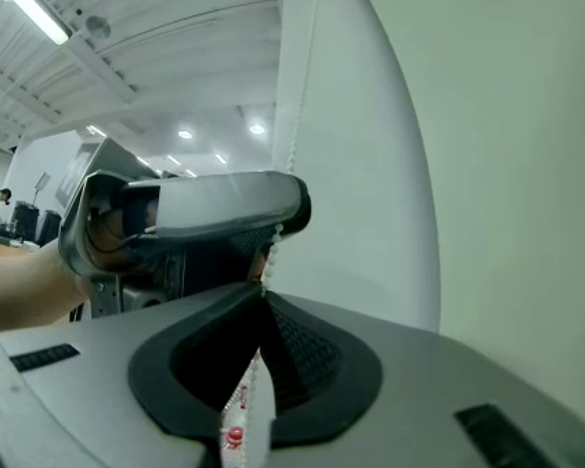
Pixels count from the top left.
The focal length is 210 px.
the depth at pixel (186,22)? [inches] 33 inches.
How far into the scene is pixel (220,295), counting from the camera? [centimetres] 10 centimetres.
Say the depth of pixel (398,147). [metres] 0.27 metres.
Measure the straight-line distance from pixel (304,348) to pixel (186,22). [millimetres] 1807 millimetres.
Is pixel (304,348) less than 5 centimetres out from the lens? Nope.
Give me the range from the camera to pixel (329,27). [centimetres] 30 centimetres.
